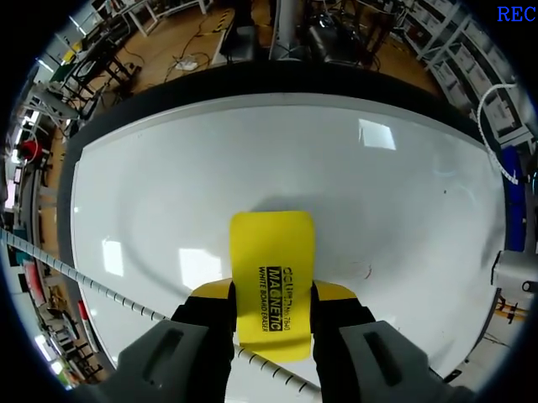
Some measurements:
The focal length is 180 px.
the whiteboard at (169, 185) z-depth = 136 millimetres
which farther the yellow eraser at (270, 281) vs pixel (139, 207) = pixel (139, 207)
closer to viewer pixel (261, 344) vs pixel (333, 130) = pixel (261, 344)
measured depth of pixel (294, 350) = 85 millimetres
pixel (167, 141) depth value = 140 millimetres
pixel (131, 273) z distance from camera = 130 millimetres
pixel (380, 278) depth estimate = 126 millimetres
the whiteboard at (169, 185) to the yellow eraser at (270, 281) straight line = 117 millimetres
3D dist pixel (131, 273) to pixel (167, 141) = 140 millimetres
